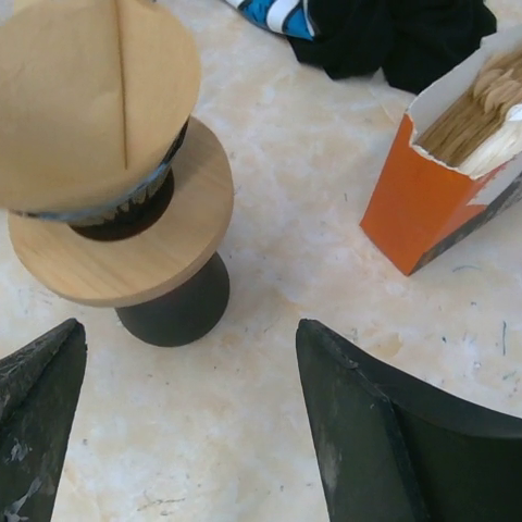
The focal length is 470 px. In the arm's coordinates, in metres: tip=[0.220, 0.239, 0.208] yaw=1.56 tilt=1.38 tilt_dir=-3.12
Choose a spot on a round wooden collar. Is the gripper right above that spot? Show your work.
Round wooden collar: pixel (114, 274)
Spot straight below the gripper: (239, 433)
Gap right in the picture ≈ -0.047 m
Gap up in the picture ≈ 0.050 m
Picture right, in the arm's axes = (cos(yaw), sin(yaw)) = (cos(1.56), sin(1.56)) = (0.011, 1.000)
Picture up, in the arm's axes = (-sin(yaw), cos(yaw)) = (-1.000, 0.011)
Move = gap right × picture right + gap up × picture up = -0.047 × (0.011, 1.000) + 0.050 × (-1.000, 0.011) = (-0.051, -0.046) m
New position = tip + move = (0.220, 0.239) + (-0.051, -0.046) = (0.169, 0.193) m
Distance to move = √((-0.051)² + (-0.046)²) = 0.069 m
Lined up (within 0.02 m)? 0.069 ≥ 0.02, so no
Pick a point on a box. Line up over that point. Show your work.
Box: pixel (431, 206)
Spot straight below the gripper: (239, 433)
Gap right in the picture ≈ 0.122 m
Gap up in the picture ≈ 0.105 m
Picture right, in the arm's axes = (cos(yaw), sin(yaw)) = (cos(1.56), sin(1.56)) = (0.011, 1.000)
Picture up, in the arm's axes = (-sin(yaw), cos(yaw)) = (-1.000, 0.011)
Move = gap right × picture right + gap up × picture up = 0.122 × (0.011, 1.000) + 0.105 × (-1.000, 0.011) = (-0.104, 0.123) m
New position = tip + move = (0.220, 0.239) + (-0.104, 0.123) = (0.116, 0.362) m
Distance to move = √((-0.104)² + 0.123²) = 0.161 m
Lined up before moving (within 0.02 m)? 0.161 ≥ 0.02, so no
